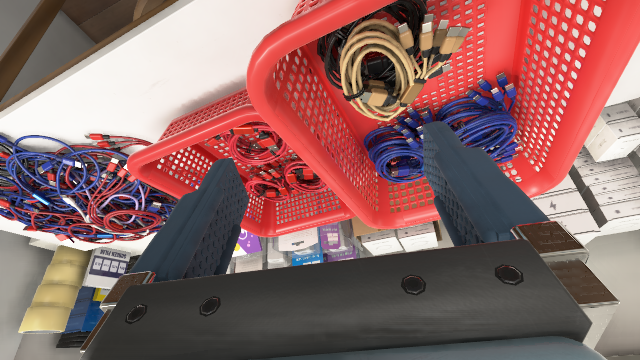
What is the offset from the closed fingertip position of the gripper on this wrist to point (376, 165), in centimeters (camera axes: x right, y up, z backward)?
(7.0, 1.1, -23.6)

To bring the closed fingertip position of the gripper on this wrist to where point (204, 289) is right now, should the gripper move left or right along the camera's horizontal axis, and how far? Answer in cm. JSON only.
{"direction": "left", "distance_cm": 3.1}

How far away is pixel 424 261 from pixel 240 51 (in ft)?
0.95

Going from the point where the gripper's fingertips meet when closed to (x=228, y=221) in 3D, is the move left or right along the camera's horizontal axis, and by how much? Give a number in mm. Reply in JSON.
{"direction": "left", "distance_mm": 47}

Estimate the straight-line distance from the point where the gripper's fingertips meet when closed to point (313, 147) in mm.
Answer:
132

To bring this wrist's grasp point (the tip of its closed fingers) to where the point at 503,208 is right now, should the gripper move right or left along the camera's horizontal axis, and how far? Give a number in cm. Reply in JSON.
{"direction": "right", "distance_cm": 4.7}

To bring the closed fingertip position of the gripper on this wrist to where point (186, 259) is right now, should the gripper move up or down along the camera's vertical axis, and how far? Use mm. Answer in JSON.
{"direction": "down", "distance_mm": 34}

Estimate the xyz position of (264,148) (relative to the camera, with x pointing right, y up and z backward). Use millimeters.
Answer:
(-80, 45, -425)

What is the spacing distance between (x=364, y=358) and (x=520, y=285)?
3.1 centimetres

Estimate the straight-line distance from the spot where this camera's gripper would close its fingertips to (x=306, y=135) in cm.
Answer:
12.4

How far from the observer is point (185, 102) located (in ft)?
1.12

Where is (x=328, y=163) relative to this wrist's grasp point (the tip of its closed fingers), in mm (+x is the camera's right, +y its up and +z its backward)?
(4, 10, -158)

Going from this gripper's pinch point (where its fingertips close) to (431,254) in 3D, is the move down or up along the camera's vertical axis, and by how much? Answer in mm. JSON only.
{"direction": "down", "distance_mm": 24}

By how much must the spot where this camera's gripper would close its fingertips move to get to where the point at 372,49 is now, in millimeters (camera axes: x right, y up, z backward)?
(35, 91, -70)

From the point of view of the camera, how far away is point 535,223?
75 millimetres

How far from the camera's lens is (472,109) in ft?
1.19

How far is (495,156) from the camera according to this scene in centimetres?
40.1

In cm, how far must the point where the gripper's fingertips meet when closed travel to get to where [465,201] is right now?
7.5

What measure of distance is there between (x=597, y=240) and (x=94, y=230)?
3.014 ft

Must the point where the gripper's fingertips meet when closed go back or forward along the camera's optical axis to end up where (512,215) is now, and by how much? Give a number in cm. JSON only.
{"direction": "back", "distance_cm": 7.3}
